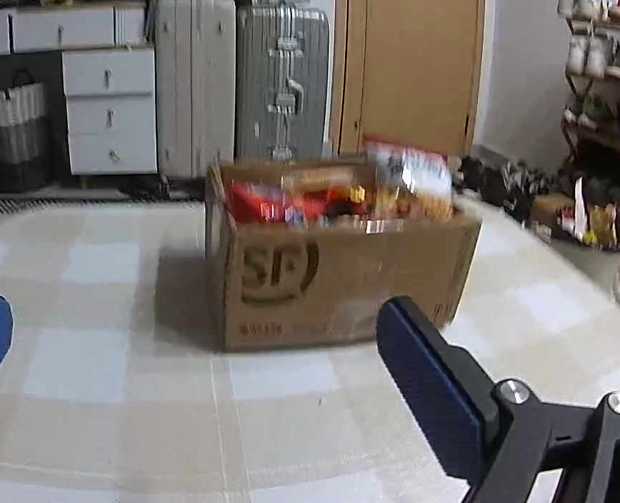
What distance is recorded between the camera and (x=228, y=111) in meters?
1.716

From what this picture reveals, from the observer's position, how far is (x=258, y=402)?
283mm

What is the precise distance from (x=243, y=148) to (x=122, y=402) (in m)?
1.655

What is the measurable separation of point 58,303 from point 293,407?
221 millimetres

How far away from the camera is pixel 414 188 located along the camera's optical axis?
1.267 ft

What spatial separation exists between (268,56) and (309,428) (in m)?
1.664

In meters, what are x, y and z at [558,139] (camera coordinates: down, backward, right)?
(-0.590, -2.362, 1.583)

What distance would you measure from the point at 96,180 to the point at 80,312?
1751 mm

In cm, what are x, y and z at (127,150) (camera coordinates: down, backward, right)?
(-42.3, -170.8, -76.6)

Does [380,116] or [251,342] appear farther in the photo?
[380,116]

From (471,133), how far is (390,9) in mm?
1069

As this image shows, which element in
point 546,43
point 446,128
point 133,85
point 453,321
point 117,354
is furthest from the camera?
point 446,128

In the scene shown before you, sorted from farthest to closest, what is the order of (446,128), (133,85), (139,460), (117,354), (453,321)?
1. (446,128)
2. (133,85)
3. (453,321)
4. (117,354)
5. (139,460)

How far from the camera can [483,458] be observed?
0.229 ft

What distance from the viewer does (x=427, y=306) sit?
1.281 feet

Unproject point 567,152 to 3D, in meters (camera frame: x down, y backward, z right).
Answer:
(-0.498, -2.300, 1.604)

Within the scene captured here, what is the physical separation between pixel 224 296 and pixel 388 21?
103.38 inches

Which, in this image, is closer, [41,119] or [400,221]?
[400,221]

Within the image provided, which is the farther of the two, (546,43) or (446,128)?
(446,128)

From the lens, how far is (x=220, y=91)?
1.670 m

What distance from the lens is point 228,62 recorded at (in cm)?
162.3

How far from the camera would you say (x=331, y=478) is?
23.1 centimetres

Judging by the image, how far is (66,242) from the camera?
1.427ft
